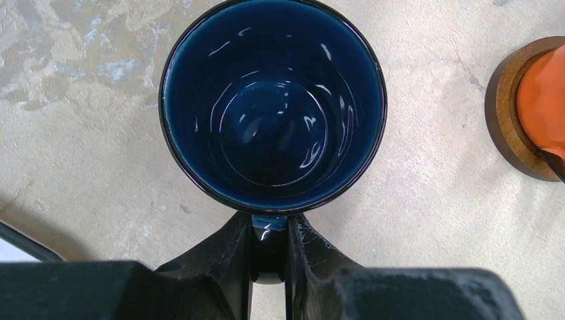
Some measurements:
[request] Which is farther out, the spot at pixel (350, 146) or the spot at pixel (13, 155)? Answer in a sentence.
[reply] Between the spot at pixel (350, 146) and the spot at pixel (13, 155), the more distant from the lens is the spot at pixel (13, 155).
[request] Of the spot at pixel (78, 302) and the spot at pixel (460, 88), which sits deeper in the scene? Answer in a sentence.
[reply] As for the spot at pixel (78, 302) and the spot at pixel (460, 88), the farther away is the spot at pixel (460, 88).
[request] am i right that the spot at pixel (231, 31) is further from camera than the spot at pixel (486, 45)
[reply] no
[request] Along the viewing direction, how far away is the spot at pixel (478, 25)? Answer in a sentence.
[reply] The camera is separated from the spot at pixel (478, 25) by 222 mm.
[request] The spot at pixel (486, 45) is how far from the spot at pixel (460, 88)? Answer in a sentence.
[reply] The direct distance between the spot at pixel (460, 88) and the spot at pixel (486, 45) works out to 42 mm.
